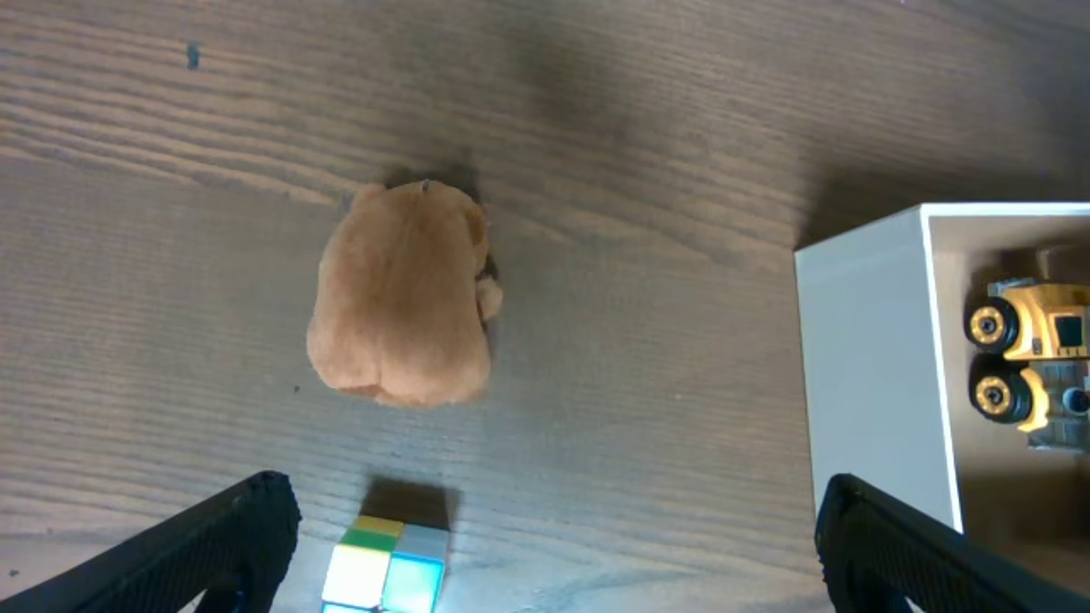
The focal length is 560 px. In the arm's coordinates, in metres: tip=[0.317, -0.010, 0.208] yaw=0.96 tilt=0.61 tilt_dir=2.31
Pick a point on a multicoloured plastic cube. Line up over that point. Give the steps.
Multicoloured plastic cube: pixel (387, 562)
Going straight down, the gripper lands at: (489, 420)
Offset right in the picture ≈ -0.047 m
Offset up in the picture ≈ -0.062 m
Picture right, in the arm's axes = (cos(yaw), sin(yaw)) = (cos(0.96), sin(0.96)) = (0.574, 0.819)
Picture up, in the arm's axes = (-sin(yaw), cos(yaw)) = (-0.819, 0.574)
Move = offset right × picture right + offset up × picture up = -0.047 × (0.574, 0.819) + (-0.062) × (-0.819, 0.574) = (0.024, -0.074) m
Target = tip + move = (0.317, -0.010) + (0.024, -0.074) = (0.341, -0.084) m
Length of the move = √(0.024² + (-0.074)²) = 0.078 m
Lined up already (within 0.02 m)? 0.078 ≥ 0.02, so no
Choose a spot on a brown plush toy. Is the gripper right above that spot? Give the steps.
Brown plush toy: pixel (402, 307)
Going straight down, the gripper lands at: (489, 420)
Offset right in the picture ≈ -0.040 m
Offset up in the picture ≈ 0.052 m
Picture right, in the arm's axes = (cos(yaw), sin(yaw)) = (cos(0.96), sin(0.96)) = (0.574, 0.819)
Picture up, in the arm's axes = (-sin(yaw), cos(yaw)) = (-0.819, 0.574)
Move = offset right × picture right + offset up × picture up = -0.040 × (0.574, 0.819) + 0.052 × (-0.819, 0.574) = (-0.066, -0.003) m
Target = tip + move = (0.317, -0.010) + (-0.066, -0.003) = (0.251, -0.013) m
Length of the move = √((-0.066)² + (-0.003)²) = 0.066 m
Lined up (within 0.02 m)? 0.066 ≥ 0.02, so no
